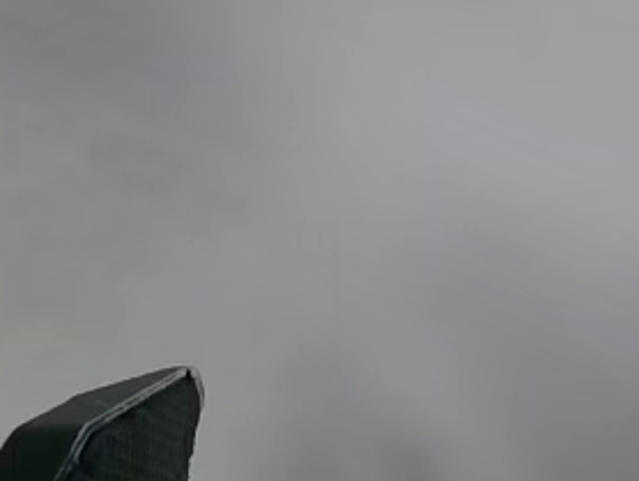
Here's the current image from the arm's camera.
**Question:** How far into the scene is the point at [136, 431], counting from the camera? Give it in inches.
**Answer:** 3.3 inches

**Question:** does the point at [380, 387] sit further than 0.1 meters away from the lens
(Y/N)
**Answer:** Y

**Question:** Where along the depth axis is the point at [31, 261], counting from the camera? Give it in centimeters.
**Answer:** 18.8 centimeters

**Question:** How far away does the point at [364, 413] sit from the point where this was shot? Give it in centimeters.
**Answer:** 15.3 centimeters

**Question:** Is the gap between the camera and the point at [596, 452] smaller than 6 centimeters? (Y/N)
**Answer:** N

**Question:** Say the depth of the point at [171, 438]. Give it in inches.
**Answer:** 3.7 inches

